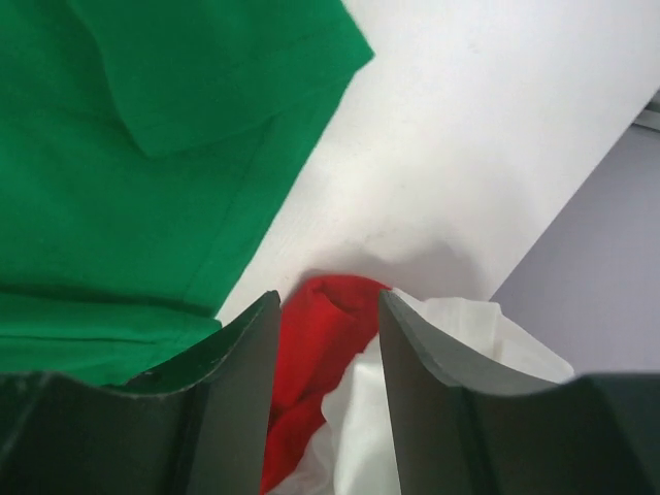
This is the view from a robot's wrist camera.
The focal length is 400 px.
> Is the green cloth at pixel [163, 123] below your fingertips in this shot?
no
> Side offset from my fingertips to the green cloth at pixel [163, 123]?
5.7 centimeters to the left
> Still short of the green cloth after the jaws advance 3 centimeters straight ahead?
yes
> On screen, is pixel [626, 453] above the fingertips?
no
